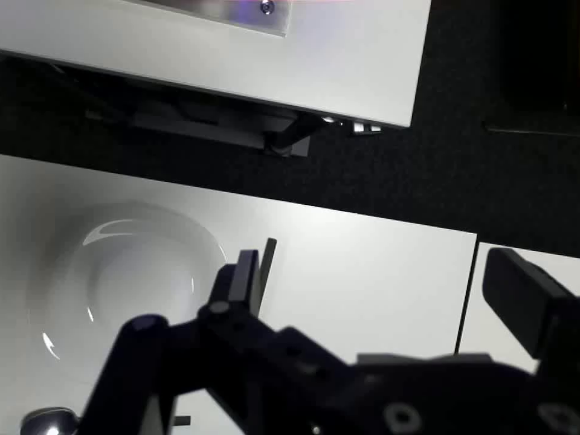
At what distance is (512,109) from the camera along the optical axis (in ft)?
4.636

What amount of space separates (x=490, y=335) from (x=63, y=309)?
1.825ft

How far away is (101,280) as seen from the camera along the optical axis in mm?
493

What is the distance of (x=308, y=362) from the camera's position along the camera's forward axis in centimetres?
8.6

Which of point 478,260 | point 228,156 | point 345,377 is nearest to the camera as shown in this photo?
point 345,377

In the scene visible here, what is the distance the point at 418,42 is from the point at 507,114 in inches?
41.84

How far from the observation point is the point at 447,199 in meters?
1.400

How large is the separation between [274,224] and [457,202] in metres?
1.065

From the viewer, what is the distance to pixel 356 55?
52.0cm

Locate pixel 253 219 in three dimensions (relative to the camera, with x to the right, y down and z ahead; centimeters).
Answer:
(-4.5, 0.3, 51.5)

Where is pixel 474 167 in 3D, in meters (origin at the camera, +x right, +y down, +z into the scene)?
(0.629, -0.172, 1.408)

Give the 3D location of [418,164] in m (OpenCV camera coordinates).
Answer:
(0.429, -0.179, 1.379)

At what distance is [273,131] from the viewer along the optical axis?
1215mm

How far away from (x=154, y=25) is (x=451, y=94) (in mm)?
1153

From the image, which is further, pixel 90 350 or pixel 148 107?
pixel 148 107

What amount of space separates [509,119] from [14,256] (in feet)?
4.822

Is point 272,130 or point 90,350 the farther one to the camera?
point 272,130

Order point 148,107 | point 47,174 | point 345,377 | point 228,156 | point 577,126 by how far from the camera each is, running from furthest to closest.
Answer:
point 577,126 > point 228,156 > point 148,107 > point 47,174 > point 345,377

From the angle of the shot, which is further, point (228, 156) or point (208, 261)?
point (228, 156)

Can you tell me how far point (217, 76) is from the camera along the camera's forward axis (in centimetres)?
49.7

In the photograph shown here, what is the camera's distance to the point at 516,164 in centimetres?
142.9

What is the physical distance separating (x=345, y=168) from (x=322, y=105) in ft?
2.749

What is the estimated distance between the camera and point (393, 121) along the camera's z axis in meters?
0.533
